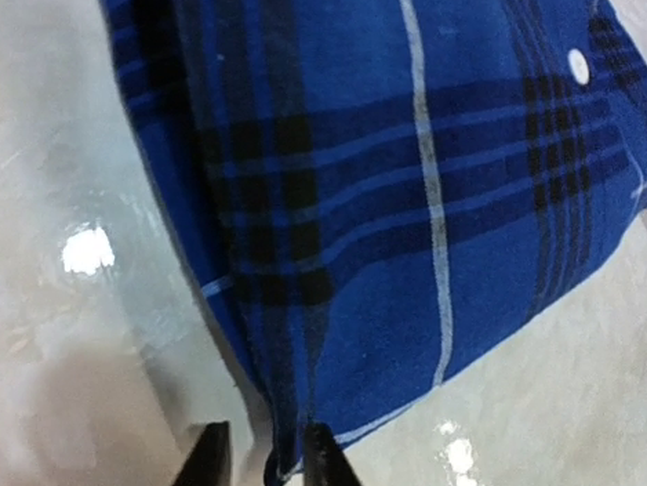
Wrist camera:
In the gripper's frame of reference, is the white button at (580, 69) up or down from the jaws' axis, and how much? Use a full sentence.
The gripper's vertical error to the white button at (580, 69), expressed in its own frame, is 0.072 m up.
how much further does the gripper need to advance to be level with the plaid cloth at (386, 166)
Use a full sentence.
Measured along the approach axis, the fingertips are short of the plaid cloth at (386, 166) by 0.033 m.
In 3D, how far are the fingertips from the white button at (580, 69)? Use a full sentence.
Measured from the fingertips, the white button at (580, 69) is 0.158 m away.
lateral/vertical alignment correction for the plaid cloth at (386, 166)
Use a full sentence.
Aiming the tool tip at the plaid cloth at (386, 166) without moving forward requires 0.026 m right and 0.051 m up.
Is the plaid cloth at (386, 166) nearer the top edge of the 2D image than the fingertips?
Yes.
